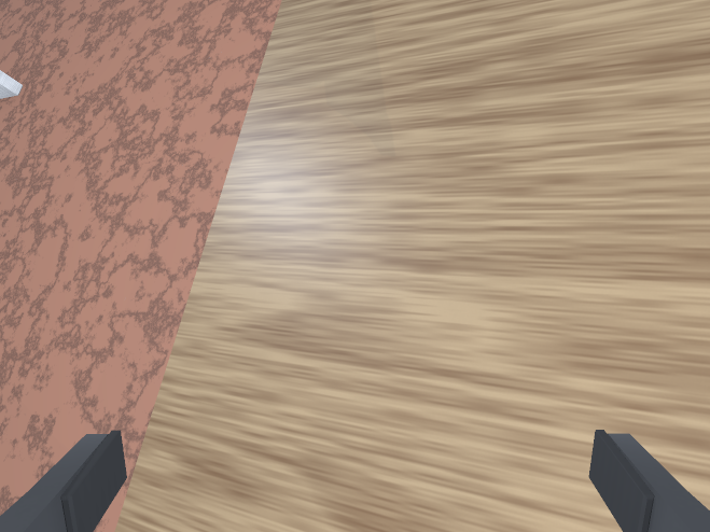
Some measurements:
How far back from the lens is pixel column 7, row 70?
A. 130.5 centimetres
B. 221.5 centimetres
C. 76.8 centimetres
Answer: B.
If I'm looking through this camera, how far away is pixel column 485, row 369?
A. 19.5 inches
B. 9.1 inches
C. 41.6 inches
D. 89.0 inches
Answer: B.
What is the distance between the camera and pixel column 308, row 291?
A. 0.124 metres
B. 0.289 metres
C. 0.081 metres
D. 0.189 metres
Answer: B.
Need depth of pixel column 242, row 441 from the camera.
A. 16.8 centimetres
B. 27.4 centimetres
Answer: B.
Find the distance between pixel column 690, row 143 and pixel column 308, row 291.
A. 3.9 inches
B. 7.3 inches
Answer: B.
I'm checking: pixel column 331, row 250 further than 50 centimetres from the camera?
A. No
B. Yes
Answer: A.
